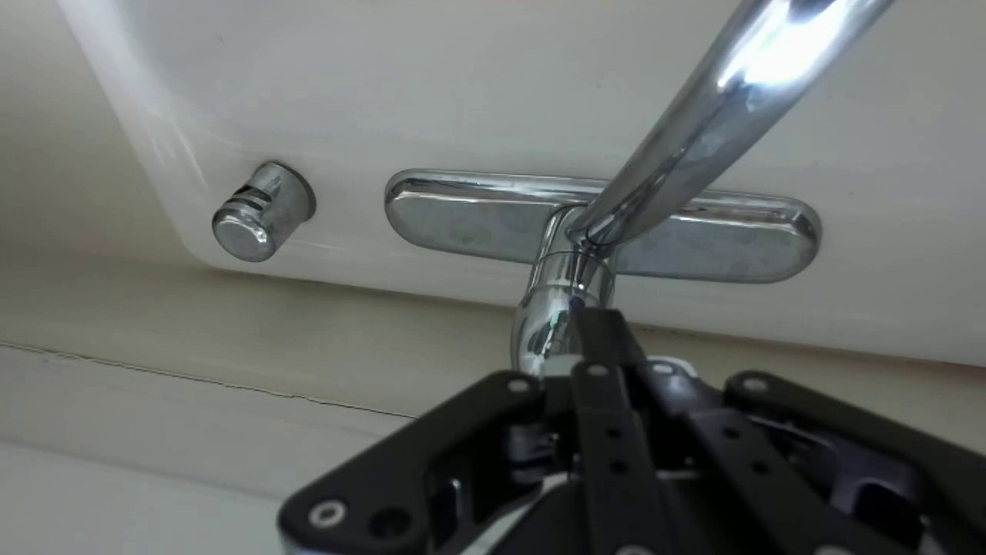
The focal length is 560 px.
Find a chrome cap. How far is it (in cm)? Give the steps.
Pixel: (263, 213)
Endpoints: (226, 250), (300, 176)
Size in pixels = sqrt((300 - 226)**2 + (250 - 176)**2) = 105 px
Actual size ~ 7.0 cm
Depth = focal length * actual size / size in pixels = 560 * 7.0 / 105 = 37.3 cm
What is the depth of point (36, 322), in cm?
47.2
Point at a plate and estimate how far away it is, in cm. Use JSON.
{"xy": [463, 224], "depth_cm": 36.7}
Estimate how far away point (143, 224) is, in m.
0.467
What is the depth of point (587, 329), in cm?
15.1
